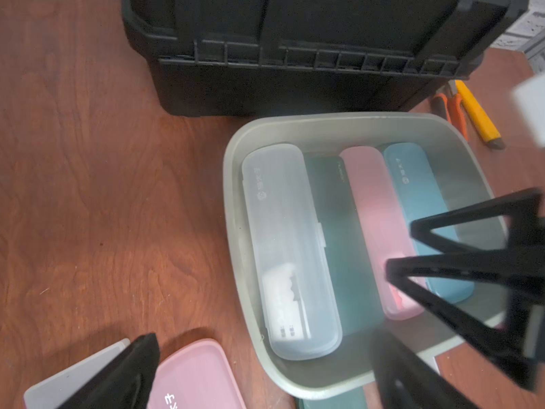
the point at (351,197) observed depth (m)	0.301
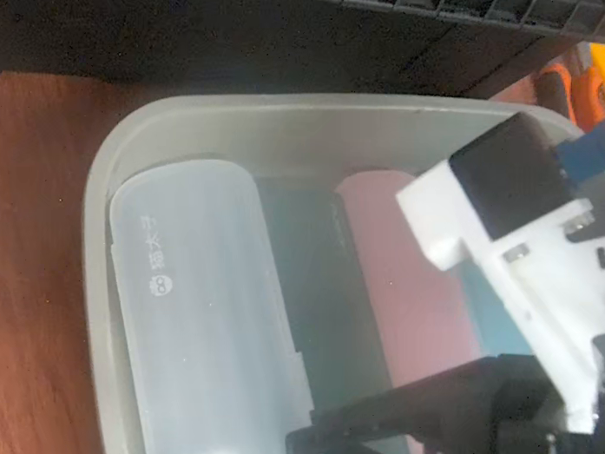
the point at (493,253) observed depth (m)	0.194
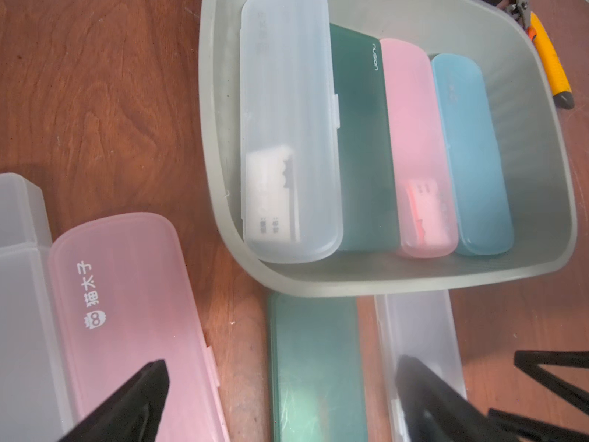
the point at (425,165) observed depth (m)	0.257
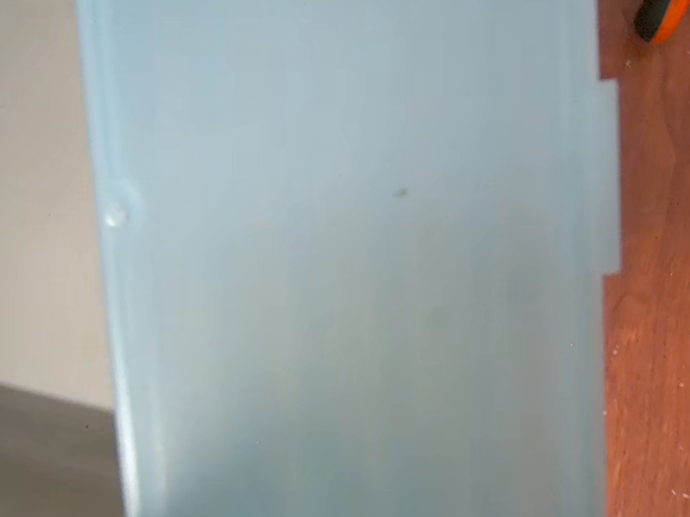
the point at (660,479) observed depth (m)	0.214
